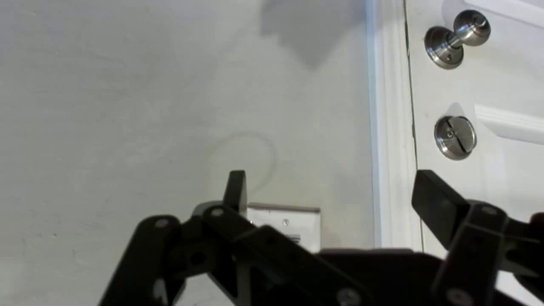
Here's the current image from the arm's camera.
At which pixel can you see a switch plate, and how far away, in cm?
<312, 227>, 32 cm
